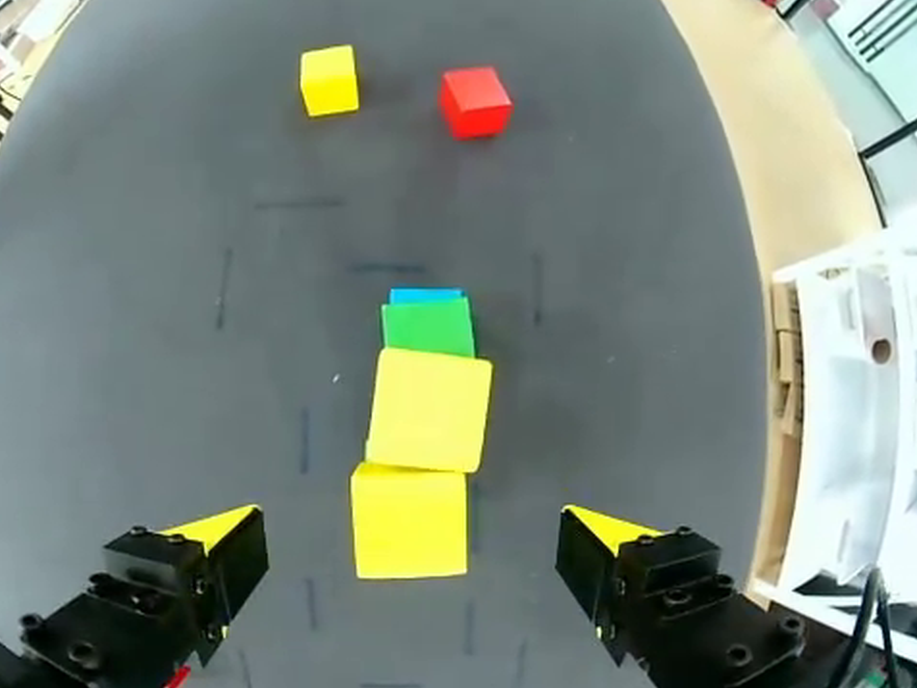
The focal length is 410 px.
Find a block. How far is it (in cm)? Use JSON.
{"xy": [428, 407], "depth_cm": 10.5}
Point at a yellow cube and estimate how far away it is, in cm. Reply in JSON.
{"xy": [407, 513], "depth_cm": 10.3}
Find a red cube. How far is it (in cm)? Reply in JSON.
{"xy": [476, 105], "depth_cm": 17.9}
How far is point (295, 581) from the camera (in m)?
0.18
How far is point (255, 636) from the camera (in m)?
0.18
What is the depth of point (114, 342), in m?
0.18
